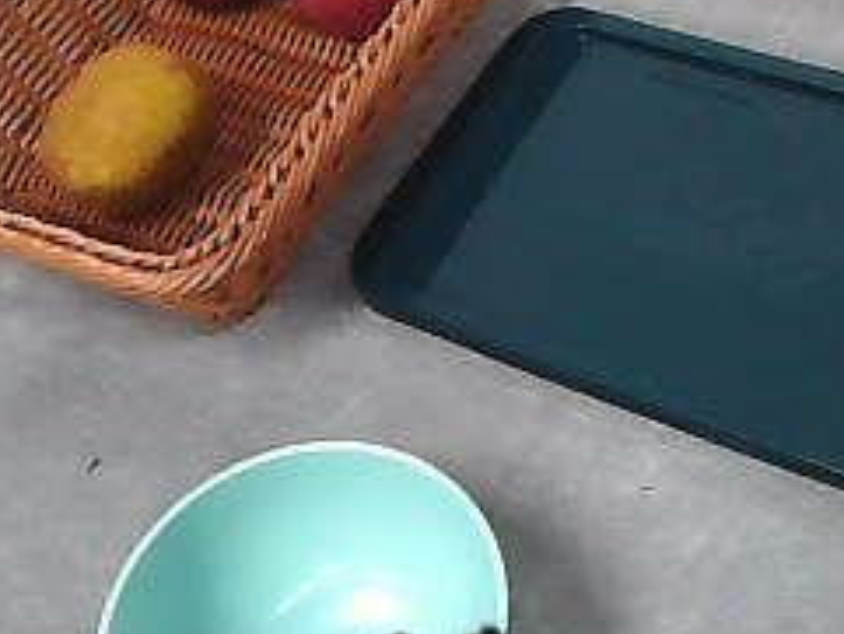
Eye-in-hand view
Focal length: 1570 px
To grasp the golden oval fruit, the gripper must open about 7.0 centimetres.
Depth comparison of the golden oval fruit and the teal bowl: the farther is the golden oval fruit.
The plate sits 54.6 centimetres from the camera.
